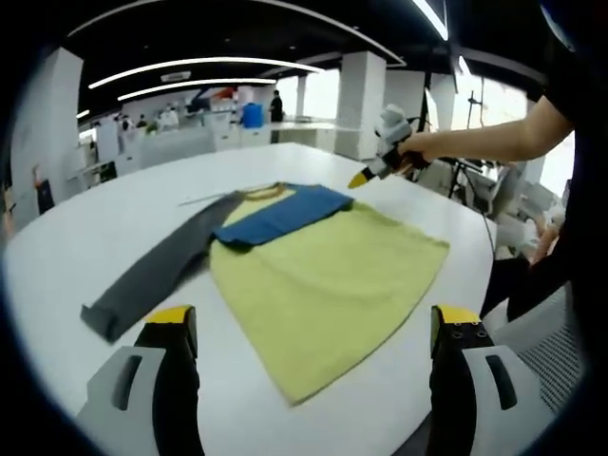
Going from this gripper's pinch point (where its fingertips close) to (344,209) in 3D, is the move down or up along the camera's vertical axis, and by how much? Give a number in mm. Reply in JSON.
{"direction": "up", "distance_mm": 82}

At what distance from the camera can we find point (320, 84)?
491.5 centimetres

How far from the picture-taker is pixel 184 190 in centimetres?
49.7

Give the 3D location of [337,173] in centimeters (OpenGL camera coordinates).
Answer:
(8.9, 17.7, -69.1)

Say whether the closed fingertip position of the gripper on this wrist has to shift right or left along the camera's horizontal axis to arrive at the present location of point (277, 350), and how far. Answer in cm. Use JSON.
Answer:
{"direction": "left", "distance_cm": 3.2}

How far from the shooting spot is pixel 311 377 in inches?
5.81

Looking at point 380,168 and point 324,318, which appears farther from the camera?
point 380,168

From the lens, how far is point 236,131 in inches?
83.51

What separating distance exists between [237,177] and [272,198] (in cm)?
21.0

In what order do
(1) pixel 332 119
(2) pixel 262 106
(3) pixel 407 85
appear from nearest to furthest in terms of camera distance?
(2) pixel 262 106 → (3) pixel 407 85 → (1) pixel 332 119

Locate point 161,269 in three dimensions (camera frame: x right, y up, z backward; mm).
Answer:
(-226, -68, -237)

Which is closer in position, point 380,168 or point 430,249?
point 430,249

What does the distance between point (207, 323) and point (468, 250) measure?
18.84 inches

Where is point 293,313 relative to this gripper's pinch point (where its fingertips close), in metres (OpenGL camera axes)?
(-0.019, -0.050, -0.088)

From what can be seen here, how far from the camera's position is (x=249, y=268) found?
267 millimetres

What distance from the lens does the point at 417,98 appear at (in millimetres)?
3624

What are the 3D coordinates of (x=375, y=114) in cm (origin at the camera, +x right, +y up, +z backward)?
(145.1, 250.0, -397.9)

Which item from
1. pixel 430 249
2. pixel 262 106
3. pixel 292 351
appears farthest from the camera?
pixel 262 106

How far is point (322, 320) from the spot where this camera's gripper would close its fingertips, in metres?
0.101

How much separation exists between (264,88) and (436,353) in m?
7.303

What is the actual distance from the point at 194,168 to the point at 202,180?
20.3 cm

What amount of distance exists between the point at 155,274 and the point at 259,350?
196mm

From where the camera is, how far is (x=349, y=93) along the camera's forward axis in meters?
3.821

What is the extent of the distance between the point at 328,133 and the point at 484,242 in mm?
3106

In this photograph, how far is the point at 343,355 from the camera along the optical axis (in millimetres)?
169

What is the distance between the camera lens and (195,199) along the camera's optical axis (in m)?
0.447
